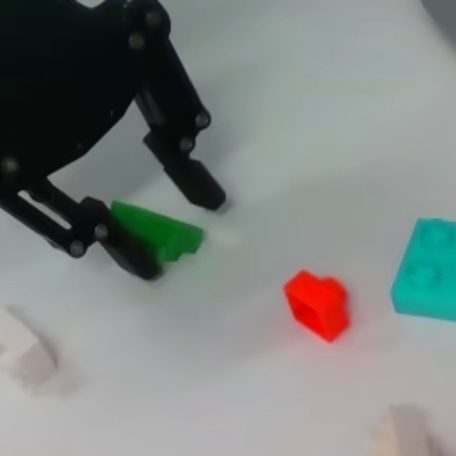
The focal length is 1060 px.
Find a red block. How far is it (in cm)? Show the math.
Location: (317, 298)
Edges: (294, 277), (345, 328)
Apparent size = sqrt((345 - 294)^2 + (328 - 277)^2) = 72 px
Real size: about 2.1 cm
Depth = focal length * real size / apparent size = 1060 * 2.1 / 72 = 30.9 cm
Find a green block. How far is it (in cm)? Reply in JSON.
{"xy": [169, 236], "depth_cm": 37.4}
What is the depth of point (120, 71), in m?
0.33
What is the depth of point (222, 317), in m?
0.35
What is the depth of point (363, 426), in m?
0.30
